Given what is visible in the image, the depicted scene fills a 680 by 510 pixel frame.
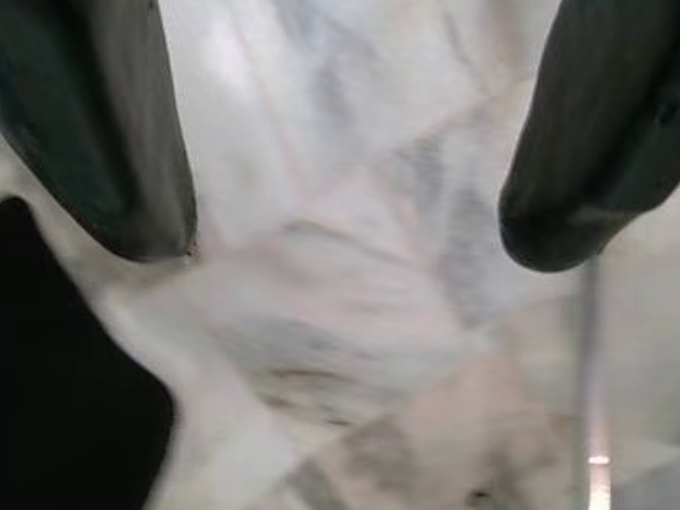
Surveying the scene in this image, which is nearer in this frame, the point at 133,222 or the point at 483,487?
the point at 133,222

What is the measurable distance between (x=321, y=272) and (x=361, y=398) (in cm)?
20.6

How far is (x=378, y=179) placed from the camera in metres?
0.795

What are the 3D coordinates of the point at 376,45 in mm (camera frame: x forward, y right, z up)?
(726, 39, 225)

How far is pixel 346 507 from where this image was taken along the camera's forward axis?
104.3 centimetres

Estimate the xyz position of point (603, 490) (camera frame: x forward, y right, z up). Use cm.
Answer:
(66.7, 27.1, -24.3)

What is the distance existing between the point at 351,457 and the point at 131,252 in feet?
3.115

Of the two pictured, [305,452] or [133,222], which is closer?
[133,222]

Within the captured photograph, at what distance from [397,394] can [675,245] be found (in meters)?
0.406

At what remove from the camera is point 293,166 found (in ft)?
2.617

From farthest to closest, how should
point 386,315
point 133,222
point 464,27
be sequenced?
point 386,315
point 464,27
point 133,222

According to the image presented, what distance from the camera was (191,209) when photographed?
0.370 ft

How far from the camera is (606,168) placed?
0.072 meters

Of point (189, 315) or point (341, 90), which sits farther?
point (189, 315)

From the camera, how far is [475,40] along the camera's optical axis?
715mm

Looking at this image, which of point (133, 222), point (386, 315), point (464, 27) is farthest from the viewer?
point (386, 315)

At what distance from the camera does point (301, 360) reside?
36.19 inches

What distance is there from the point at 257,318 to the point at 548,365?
1.303 feet

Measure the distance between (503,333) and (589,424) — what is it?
0.624ft

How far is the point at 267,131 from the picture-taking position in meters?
0.781

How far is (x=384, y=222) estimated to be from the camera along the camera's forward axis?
2.686 ft

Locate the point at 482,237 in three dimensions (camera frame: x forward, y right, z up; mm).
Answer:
(814, 174, 21)

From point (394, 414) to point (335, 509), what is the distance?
0.743 ft
